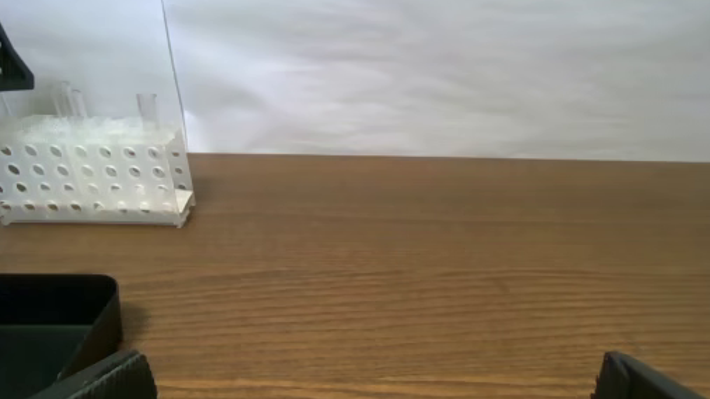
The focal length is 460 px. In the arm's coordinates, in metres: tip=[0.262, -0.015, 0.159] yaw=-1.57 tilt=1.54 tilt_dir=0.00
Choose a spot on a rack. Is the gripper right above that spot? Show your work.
Rack: at (81, 171)
Spot straight below the gripper: below the picture
Offset right in the picture ≈ -0.272 m
Offset up in the picture ≈ 0.321 m
Picture right, in the arm's axes = (cos(yaw), sin(yaw)) = (cos(-1.57), sin(-1.57)) = (0.001, -1.000)
Picture up, in the arm's axes = (-sin(yaw), cos(yaw)) = (1.000, 0.001)
Move = offset right × picture right + offset up × picture up = -0.272 × (0.001, -1.000) + 0.321 × (1.000, 0.001) = (0.321, 0.272) m
Goal = tip + move = (0.262, -0.015) + (0.321, 0.272) = (0.583, 0.257) m
Distance to move = √(0.321² + 0.272²) = 0.421 m
Lined up (within 0.02 m)? 0.421 ≥ 0.02, so no
